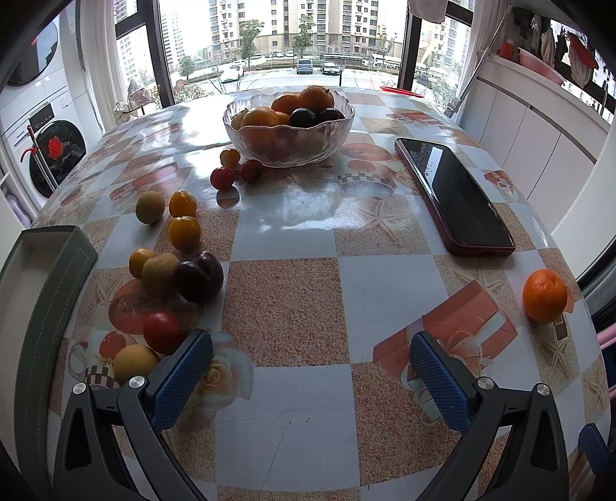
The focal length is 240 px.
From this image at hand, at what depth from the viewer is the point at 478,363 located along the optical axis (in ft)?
0.318

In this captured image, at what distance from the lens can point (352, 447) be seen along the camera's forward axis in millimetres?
79

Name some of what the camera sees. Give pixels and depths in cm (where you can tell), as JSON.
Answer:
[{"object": "dark phone", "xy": [454, 194], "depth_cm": 16.7}, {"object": "dark plum", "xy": [199, 275], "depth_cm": 10.8}, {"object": "grey-green box", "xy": [50, 293]}, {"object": "red tomato", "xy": [164, 332], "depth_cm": 9.4}, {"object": "glass bowl", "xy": [289, 130]}]

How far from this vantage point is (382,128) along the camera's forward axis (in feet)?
0.844

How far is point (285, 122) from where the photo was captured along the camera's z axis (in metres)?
0.179

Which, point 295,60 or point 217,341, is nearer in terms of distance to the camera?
point 217,341

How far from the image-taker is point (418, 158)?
19.8 cm

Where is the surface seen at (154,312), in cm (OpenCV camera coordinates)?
(-9.1, 2.8, 11.5)

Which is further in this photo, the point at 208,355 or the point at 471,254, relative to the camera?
the point at 471,254

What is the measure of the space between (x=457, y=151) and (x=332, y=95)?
170 mm

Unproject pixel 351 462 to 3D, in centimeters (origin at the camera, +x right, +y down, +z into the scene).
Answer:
(1.8, 8.5, 7.5)

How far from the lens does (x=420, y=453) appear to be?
7.4 cm

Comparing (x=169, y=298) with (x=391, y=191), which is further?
(x=391, y=191)

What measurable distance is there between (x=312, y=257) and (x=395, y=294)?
5.2 cm

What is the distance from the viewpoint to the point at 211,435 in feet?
0.263

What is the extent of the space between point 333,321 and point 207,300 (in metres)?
0.068

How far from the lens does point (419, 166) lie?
7.42 inches
